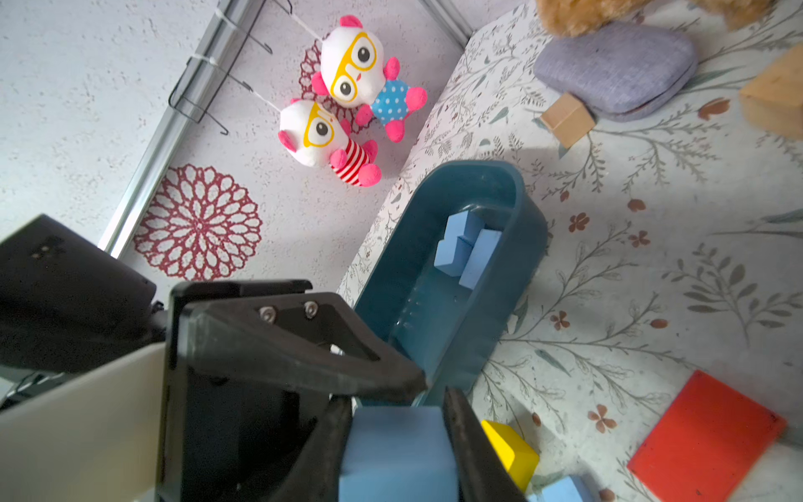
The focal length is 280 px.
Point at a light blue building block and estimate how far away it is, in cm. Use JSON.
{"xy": [453, 253], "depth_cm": 29.9}
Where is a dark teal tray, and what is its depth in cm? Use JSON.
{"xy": [414, 304], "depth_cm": 36.3}
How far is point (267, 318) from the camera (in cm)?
10.8
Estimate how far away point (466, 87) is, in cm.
49.7
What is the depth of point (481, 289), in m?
0.21
